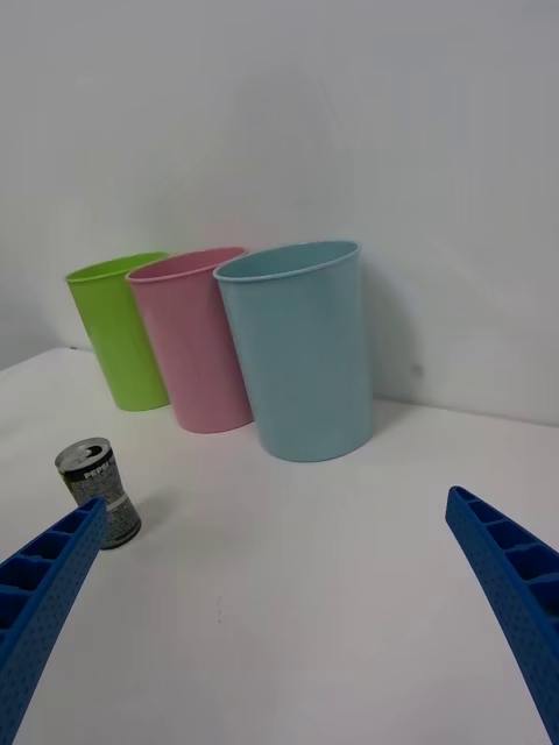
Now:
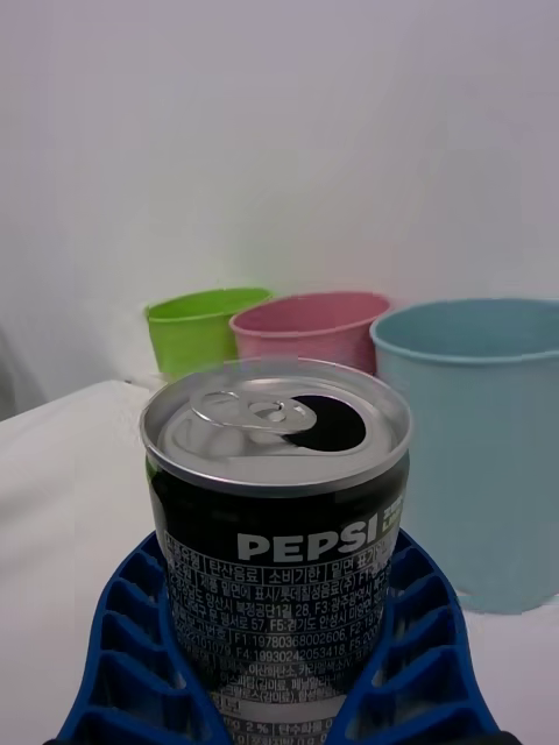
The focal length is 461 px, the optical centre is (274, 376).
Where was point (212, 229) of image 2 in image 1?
[121, 204]
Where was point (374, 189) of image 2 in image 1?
[231, 164]
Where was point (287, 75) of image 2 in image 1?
[159, 75]
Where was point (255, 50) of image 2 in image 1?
[133, 55]
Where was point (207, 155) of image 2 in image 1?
[109, 142]
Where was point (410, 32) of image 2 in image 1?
[237, 44]
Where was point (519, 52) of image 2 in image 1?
[306, 61]
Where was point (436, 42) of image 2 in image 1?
[254, 52]
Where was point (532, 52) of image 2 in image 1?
[313, 61]
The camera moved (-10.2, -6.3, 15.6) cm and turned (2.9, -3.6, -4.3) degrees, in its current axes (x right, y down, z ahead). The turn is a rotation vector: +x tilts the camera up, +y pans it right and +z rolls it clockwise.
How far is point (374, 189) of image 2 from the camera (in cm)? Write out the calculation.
Match in image 1: (231, 164)
Lens distortion: small
With the camera's turn undone = (231, 164) rotated by (-2.9, 3.6, 4.3) degrees = (275, 191)
Disparity in x = 275 − 374 = -99 px
Pixels from centre = 275 − 274 = 1 px
Depth = (focal length × move right − pixels from centre × move ahead) ÷ disparity = (461 × (-10.2) − 1 × 15.6) ÷ (-99) = (-4702.2 − 15.6) ÷ (-99) = -4717.8 ÷ (-99) = 47.7 cm
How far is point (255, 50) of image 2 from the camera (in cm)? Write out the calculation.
Match in image 1: (133, 55)
Lens distortion: too large to triangulate
Estimated depth ≈ 50.3 cm
